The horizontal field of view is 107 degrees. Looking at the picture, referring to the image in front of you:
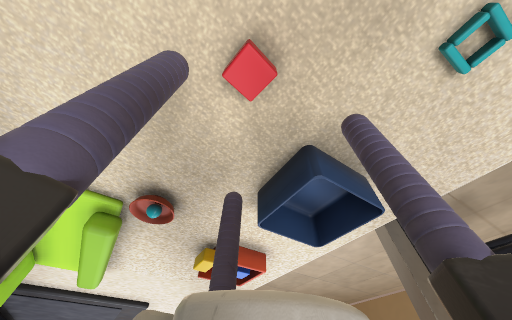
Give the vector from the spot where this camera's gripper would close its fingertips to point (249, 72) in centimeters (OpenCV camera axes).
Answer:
(-0.5, -5.0, 0.6)

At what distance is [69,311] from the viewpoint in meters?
0.619

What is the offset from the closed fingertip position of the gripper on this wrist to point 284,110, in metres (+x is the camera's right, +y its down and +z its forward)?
(0.028, -0.032, 0.046)

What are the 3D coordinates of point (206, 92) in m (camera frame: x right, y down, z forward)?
(-0.045, -0.062, 0.175)

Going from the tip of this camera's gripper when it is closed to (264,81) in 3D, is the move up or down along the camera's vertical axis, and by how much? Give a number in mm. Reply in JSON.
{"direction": "up", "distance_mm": 45}

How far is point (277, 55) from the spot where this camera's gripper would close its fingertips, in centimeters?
7.2

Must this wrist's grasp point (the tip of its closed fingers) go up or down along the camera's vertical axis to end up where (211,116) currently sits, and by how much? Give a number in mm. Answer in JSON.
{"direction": "up", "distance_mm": 27}

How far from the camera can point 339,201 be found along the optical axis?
0.262 metres

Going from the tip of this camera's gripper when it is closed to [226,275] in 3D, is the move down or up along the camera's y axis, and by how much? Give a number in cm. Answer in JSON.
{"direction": "down", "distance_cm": 8.9}

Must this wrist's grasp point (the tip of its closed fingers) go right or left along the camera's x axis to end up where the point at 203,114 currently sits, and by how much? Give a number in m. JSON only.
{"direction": "left", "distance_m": 0.052}

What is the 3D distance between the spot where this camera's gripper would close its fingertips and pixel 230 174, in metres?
0.113

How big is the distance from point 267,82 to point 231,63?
31mm

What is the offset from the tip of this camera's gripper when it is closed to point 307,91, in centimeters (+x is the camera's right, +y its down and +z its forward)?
(4.7, -4.6, 3.4)

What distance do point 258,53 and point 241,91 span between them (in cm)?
3.1

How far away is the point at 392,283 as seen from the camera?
265.1 centimetres

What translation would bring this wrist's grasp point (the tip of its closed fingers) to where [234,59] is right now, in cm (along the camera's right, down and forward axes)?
(-1.6, -5.8, 0.1)

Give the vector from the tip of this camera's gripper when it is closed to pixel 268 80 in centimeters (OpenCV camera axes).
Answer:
(1.0, -4.6, 1.0)

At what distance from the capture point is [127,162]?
9.07 inches

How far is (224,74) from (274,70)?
1.52 inches

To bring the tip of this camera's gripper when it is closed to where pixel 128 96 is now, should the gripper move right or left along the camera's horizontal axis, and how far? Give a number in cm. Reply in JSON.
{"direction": "left", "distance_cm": 3.8}
